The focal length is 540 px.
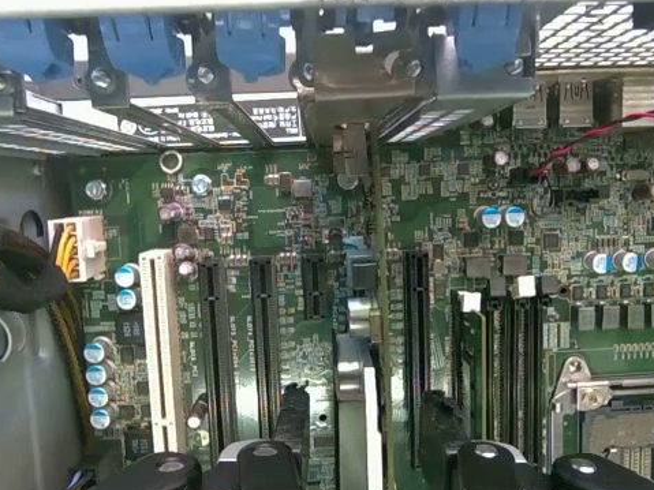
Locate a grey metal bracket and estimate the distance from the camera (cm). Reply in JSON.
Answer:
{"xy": [348, 85], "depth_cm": 10.5}

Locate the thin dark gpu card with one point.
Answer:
(359, 453)

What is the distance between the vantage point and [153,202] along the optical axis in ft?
0.708

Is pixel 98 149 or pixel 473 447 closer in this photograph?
pixel 473 447

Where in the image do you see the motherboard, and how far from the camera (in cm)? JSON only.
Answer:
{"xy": [258, 221], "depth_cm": 21.7}

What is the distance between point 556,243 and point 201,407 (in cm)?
16.1

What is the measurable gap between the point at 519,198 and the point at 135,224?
0.155 meters

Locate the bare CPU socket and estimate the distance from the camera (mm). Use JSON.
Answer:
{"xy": [642, 418], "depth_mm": 226}

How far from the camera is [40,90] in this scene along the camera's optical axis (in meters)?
0.109

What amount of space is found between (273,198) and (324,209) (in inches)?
0.82

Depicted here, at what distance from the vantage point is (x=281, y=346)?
0.729 feet

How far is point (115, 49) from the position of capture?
0.092 m

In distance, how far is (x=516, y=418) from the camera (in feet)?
0.738

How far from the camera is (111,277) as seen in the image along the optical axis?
0.713ft

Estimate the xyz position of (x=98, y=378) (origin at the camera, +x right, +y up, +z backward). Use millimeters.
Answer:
(-91, -53, -216)

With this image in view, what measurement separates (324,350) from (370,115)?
122mm

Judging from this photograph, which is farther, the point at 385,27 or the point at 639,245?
the point at 639,245

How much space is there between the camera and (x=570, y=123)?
0.660 ft

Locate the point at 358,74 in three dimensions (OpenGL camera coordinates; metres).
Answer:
(0.006, 0.033, -0.105)

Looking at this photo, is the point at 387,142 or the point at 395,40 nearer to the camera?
the point at 395,40

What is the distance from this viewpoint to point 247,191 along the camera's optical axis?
0.709ft
